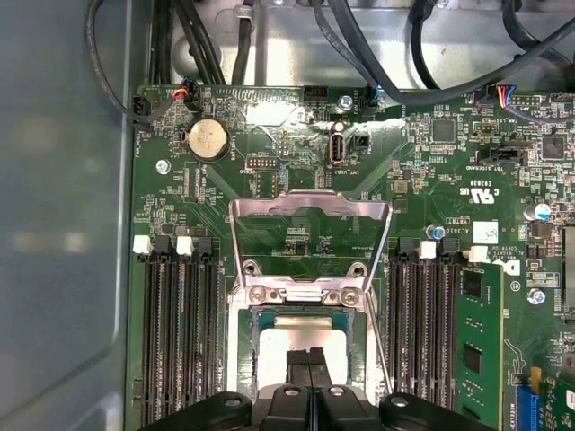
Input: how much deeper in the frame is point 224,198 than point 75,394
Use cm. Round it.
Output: 4 cm
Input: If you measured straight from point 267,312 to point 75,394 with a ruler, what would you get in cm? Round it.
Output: 9 cm
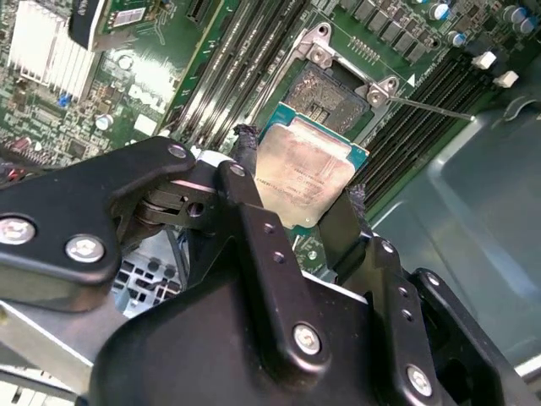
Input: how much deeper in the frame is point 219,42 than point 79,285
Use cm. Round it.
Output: 14 cm
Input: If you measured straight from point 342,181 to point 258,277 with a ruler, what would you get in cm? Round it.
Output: 9 cm
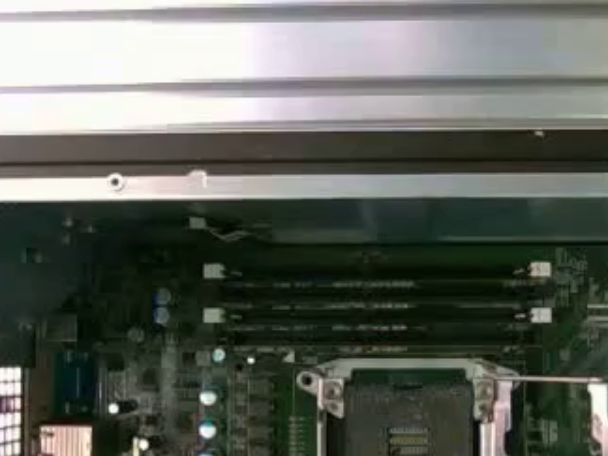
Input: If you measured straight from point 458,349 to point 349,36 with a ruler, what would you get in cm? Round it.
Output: 17 cm
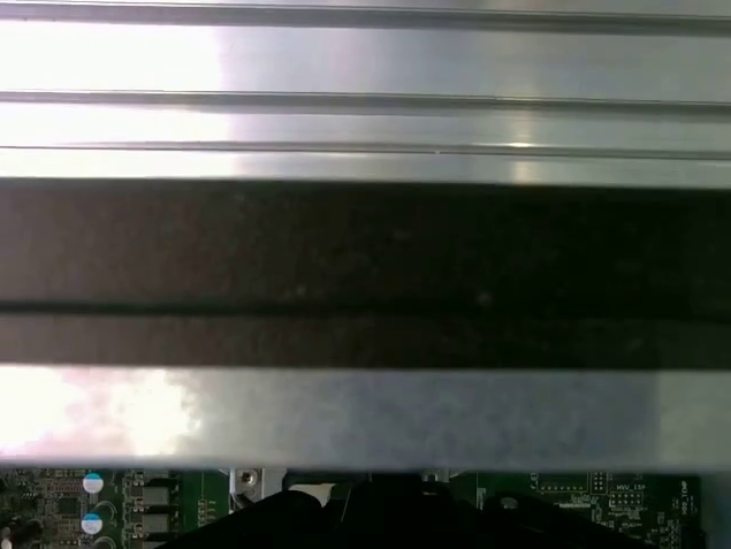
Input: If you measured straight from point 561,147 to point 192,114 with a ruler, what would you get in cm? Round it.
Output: 17 cm
